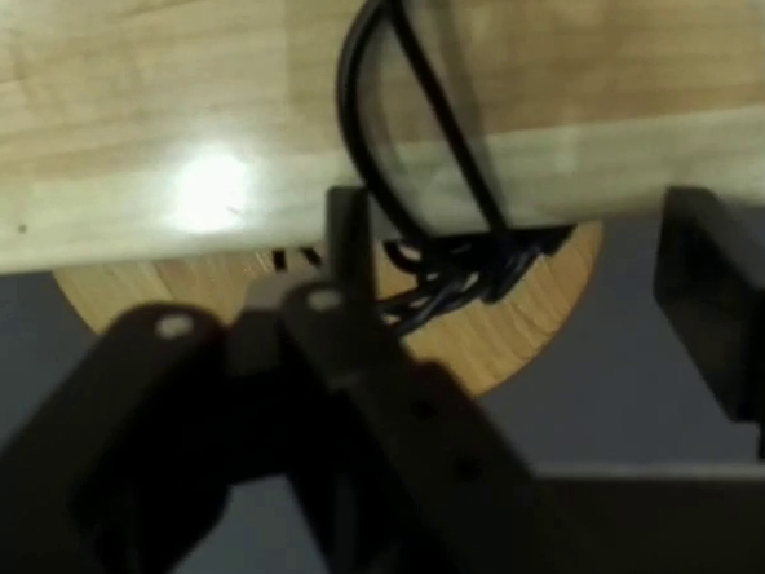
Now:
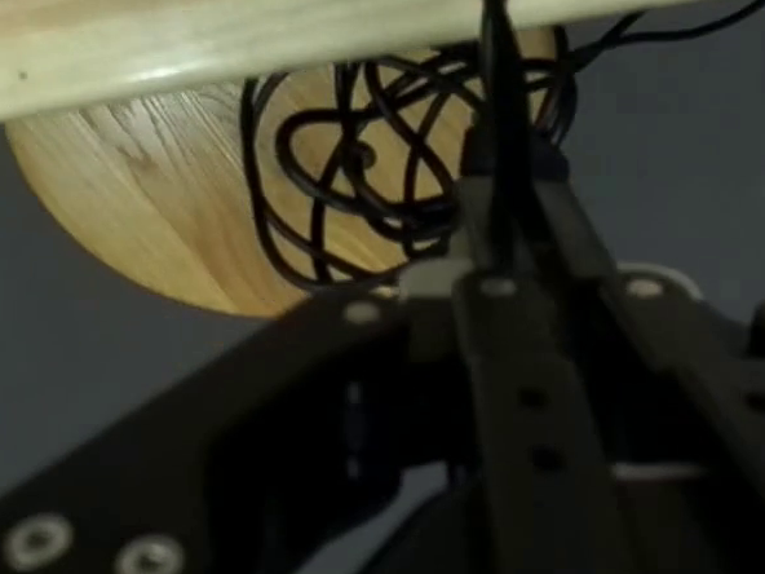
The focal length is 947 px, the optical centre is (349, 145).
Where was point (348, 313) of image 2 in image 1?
on the gripper
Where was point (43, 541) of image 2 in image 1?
on the gripper
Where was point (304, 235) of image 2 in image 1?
hidden
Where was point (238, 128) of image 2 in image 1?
hidden
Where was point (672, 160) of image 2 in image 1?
hidden
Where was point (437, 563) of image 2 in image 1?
on the gripper
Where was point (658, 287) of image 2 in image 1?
on the gripper
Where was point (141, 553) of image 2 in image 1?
on the gripper
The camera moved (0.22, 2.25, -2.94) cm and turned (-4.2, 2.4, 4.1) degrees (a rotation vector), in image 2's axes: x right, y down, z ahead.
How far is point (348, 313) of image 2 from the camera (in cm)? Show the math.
Match in image 1: it moves with the camera, so can't triangulate
Estimated depth ~ 11.7 cm
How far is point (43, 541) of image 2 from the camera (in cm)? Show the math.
Match in image 1: it moves with the camera, so can't triangulate
Estimated depth ~ 8.2 cm
